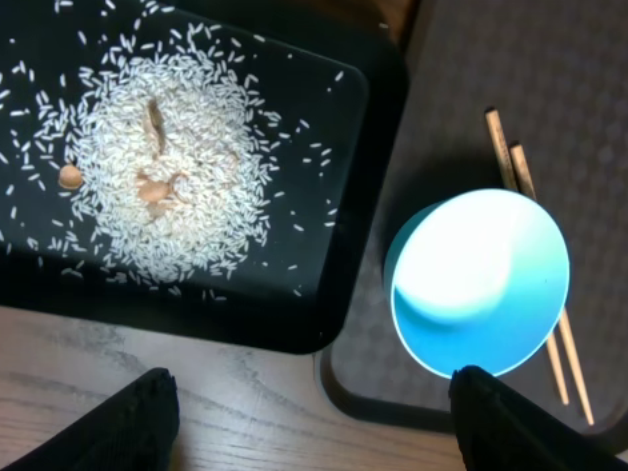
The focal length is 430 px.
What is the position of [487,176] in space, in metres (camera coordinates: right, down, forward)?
(0.121, -0.041, 0.304)

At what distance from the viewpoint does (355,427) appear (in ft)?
1.05

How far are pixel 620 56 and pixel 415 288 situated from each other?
0.22 m

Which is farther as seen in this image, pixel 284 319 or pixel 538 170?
pixel 538 170

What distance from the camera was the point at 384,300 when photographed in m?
0.30

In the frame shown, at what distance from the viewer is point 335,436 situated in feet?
1.04

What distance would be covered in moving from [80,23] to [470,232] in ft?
0.89

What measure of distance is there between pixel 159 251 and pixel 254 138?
0.299 ft

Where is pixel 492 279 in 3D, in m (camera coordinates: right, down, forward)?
(0.128, 0.032, 0.312)

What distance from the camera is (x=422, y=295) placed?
0.30 meters

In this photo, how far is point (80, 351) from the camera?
10.68 inches

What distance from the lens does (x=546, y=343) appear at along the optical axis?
0.34 metres

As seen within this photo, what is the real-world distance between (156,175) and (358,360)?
18.4 cm

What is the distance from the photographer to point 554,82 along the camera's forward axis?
302mm

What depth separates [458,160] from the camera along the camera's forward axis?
0.30 m

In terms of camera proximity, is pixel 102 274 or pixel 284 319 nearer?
pixel 102 274

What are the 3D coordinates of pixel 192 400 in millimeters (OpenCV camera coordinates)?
(-83, 112, 292)

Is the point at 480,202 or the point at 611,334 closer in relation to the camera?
the point at 480,202

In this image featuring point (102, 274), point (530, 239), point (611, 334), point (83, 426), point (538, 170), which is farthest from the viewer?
point (611, 334)

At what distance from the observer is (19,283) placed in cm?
24.8

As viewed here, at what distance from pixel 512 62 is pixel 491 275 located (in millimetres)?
148

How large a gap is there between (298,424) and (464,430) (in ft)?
0.82

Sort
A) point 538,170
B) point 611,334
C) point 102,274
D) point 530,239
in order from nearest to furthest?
point 102,274 < point 530,239 < point 538,170 < point 611,334
